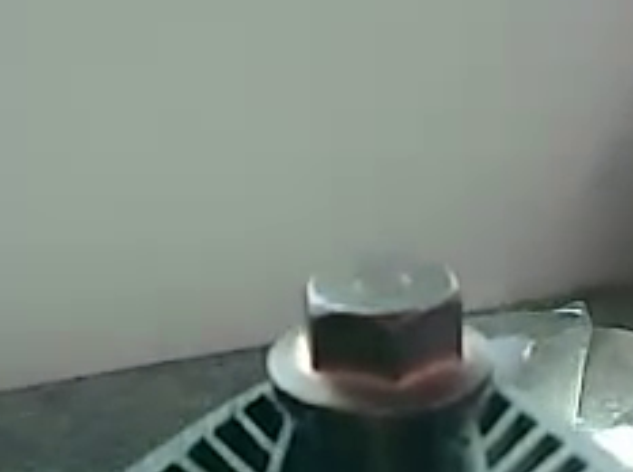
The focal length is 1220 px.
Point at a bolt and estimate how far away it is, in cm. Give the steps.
Pixel: (384, 324)
Edges: (308, 322), (463, 322)
Apparent size = 463 - 308 = 155 px
Physical size ≈ 1.6 cm
Distance from the camera = focal length · physical size / apparent size = 1220 · 1.6 / 155 = 12.6 cm
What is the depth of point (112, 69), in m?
0.50
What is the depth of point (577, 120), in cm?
64.8
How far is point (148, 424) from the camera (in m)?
0.51
